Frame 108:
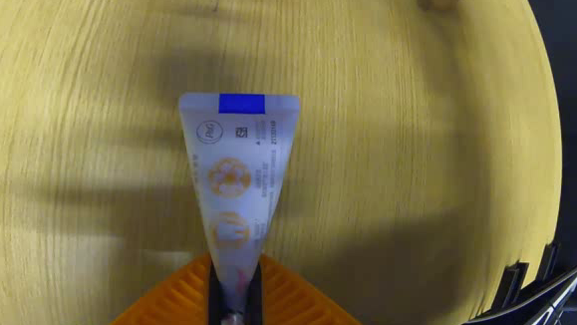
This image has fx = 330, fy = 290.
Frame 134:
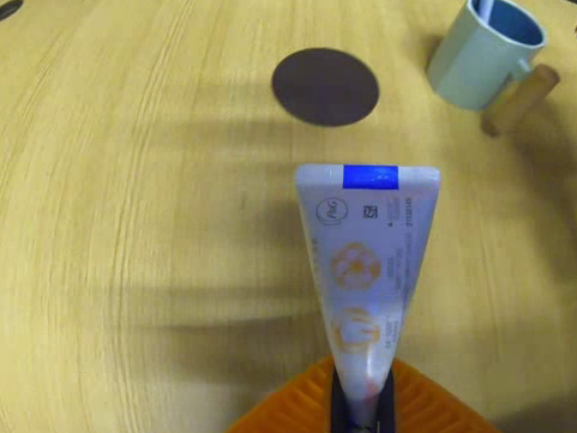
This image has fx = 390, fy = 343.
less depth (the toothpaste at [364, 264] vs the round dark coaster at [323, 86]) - the toothpaste
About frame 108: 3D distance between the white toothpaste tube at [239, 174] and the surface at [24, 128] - 16 centimeters
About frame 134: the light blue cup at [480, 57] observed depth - 25 centimeters
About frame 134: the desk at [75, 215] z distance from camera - 25 centimeters
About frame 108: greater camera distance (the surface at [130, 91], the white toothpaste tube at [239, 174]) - the surface at [130, 91]
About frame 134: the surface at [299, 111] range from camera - 29 centimeters
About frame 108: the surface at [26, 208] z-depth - 15 centimeters
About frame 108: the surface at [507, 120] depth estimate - 36 centimeters
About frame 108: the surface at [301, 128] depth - 23 centimeters
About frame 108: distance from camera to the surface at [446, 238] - 30 centimeters
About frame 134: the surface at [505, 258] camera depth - 26 centimeters
